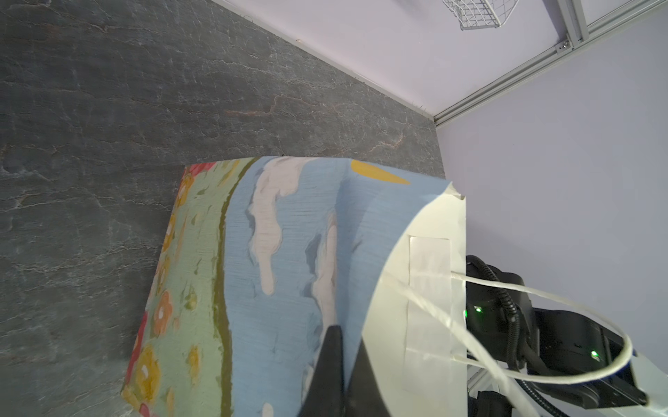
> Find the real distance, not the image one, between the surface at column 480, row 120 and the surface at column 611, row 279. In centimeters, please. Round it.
50 cm or so.
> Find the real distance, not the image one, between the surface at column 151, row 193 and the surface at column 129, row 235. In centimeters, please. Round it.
5 cm or so.
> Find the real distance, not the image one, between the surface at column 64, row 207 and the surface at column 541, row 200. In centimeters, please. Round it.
93 cm or so.
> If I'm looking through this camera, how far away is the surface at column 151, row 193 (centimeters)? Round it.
Around 29 cm.
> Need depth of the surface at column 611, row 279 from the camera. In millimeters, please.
Depth: 543 mm.
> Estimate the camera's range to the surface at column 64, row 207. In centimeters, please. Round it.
I'd estimate 24 cm.
